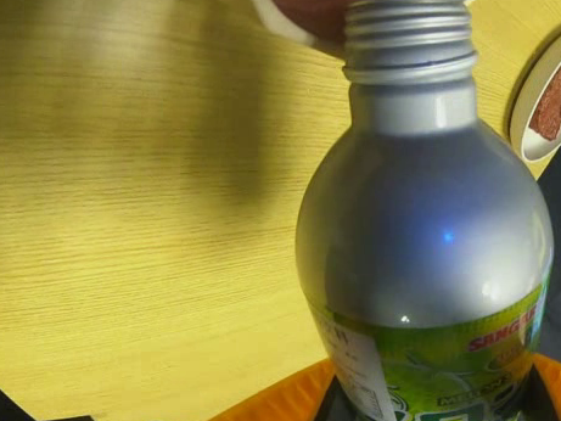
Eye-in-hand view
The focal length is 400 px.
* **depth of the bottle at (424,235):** 7.0 cm.
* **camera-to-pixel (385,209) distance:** 7.3 cm.
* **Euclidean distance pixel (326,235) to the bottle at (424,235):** 2.1 cm.
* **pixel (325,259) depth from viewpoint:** 8.4 cm.
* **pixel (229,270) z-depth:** 33.8 cm.
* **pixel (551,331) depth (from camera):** 63.3 cm.
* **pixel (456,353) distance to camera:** 7.7 cm.
